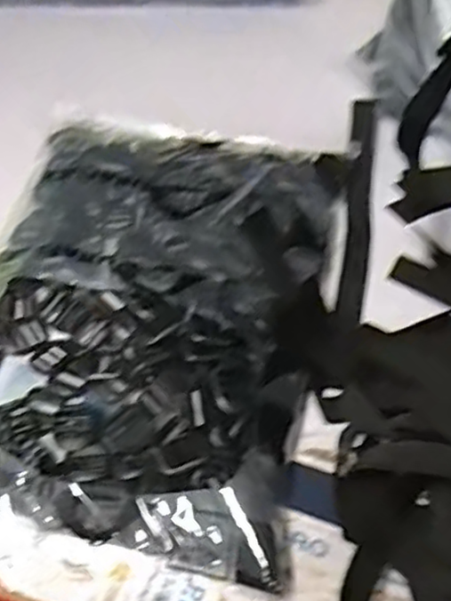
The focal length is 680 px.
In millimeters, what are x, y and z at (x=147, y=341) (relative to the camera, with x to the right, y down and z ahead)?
(-62, 34, 538)

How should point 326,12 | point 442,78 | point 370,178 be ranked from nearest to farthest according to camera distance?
point 442,78 < point 370,178 < point 326,12

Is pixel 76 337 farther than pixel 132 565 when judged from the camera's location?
Yes

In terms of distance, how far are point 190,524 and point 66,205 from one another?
0.972 ft

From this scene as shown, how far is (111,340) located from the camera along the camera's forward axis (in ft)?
1.79

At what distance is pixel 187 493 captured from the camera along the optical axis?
0.44 m

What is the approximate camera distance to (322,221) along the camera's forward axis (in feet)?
1.99

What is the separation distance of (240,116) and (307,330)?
46.4cm

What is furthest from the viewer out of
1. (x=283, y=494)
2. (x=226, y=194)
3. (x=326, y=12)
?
(x=326, y=12)

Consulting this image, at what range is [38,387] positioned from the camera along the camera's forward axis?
0.52m

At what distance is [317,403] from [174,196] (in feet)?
0.71

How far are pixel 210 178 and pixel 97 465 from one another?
26.5 cm

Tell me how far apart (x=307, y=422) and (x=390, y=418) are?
0.06 metres

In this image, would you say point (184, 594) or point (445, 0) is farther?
point (445, 0)

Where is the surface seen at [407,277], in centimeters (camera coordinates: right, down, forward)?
(15.2, -1.7, 58.9)

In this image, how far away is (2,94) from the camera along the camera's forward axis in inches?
32.78

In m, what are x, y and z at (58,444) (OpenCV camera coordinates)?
(-0.122, 0.105, 0.484)

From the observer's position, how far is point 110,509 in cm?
44.4

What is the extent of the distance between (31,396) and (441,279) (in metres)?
0.34

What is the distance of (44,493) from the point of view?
0.45 metres

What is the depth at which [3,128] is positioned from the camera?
34.61 inches

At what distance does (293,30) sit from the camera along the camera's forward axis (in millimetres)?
856
